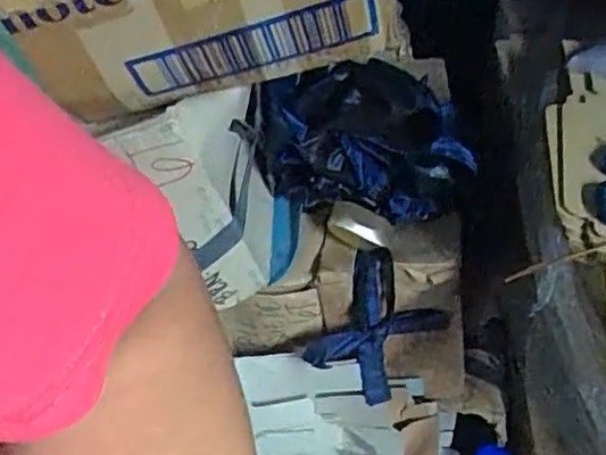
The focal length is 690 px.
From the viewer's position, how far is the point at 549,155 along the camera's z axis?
1.549 feet

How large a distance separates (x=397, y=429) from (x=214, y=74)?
1.080 feet

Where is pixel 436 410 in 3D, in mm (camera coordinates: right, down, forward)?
(114, 157, 593)

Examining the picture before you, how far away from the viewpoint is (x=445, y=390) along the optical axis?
59.5cm

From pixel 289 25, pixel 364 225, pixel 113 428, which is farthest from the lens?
pixel 364 225

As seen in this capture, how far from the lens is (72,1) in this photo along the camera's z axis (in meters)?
0.40

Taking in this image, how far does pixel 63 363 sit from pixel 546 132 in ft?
1.23

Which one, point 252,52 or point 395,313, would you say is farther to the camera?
point 395,313

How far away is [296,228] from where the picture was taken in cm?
56.3

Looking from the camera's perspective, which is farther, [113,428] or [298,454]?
[298,454]

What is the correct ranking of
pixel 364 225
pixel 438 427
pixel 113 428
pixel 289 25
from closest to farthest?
pixel 113 428, pixel 289 25, pixel 364 225, pixel 438 427

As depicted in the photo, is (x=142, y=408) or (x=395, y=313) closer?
(x=142, y=408)

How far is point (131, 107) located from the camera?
1.542 ft

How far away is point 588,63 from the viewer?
1.708 ft

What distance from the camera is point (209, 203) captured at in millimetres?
466

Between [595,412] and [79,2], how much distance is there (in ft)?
1.19

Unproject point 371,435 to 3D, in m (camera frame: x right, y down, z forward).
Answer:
(0.057, 0.172, 0.573)

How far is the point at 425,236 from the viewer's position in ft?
1.82

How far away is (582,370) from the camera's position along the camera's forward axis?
378 millimetres

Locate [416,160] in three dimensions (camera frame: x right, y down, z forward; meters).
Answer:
(0.087, -0.051, 0.527)

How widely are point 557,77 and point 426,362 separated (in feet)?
0.83

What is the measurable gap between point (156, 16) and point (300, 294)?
228 millimetres

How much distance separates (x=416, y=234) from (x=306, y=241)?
0.09 m
